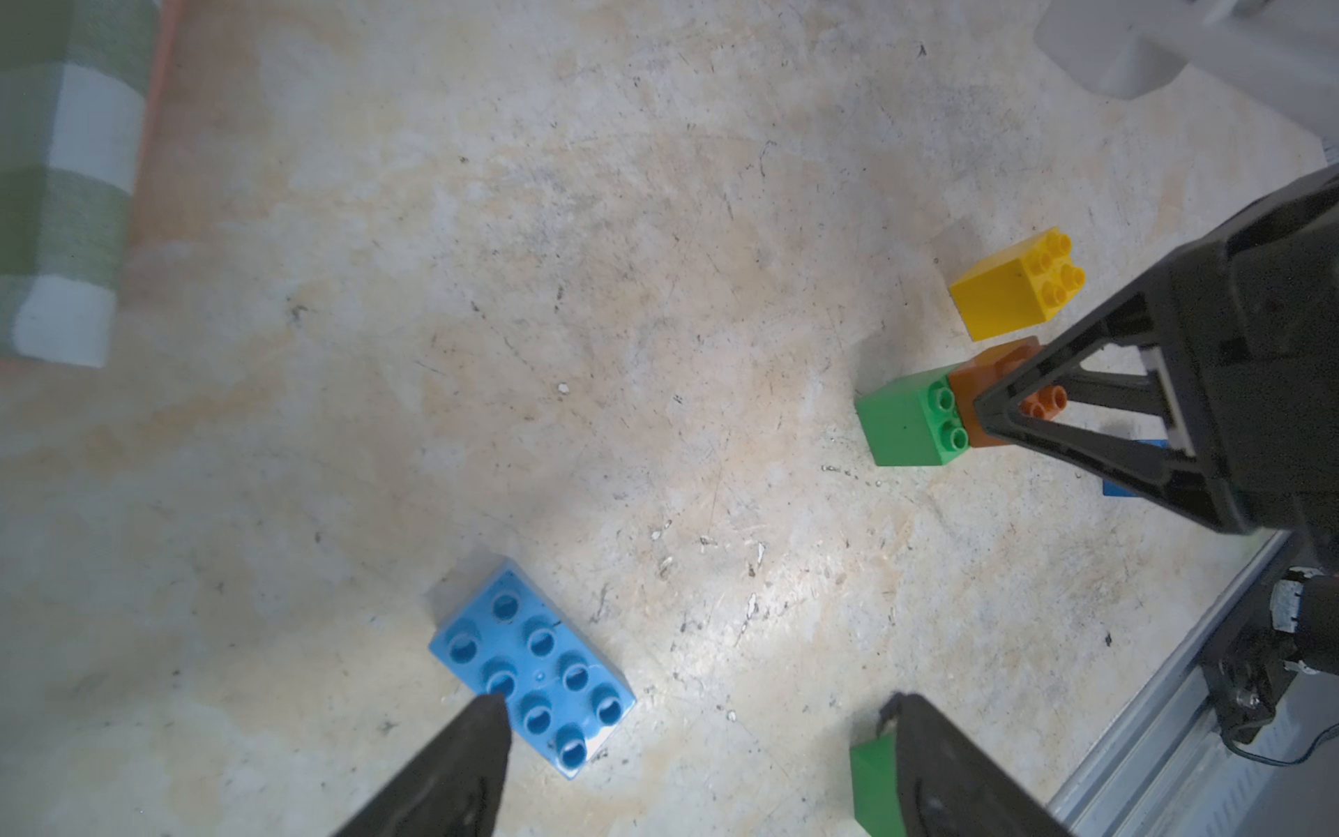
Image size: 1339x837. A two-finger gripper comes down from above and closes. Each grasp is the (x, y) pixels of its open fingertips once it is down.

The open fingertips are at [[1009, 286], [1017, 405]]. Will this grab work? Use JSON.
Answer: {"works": false, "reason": "finger_hits_object"}

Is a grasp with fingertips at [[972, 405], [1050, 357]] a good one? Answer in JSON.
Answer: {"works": false, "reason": "misses"}

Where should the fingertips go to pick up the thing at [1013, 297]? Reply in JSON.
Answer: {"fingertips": [[967, 238], [1019, 346]]}

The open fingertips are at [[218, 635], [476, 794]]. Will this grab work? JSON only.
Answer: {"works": false, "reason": "misses"}

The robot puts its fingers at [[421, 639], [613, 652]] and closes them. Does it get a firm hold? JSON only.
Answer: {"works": false, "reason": "finger_hits_object"}

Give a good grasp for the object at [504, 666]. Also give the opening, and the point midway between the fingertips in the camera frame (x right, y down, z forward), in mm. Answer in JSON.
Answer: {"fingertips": [[478, 725], [595, 598]], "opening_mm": 52, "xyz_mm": [-49, 71, 161]}

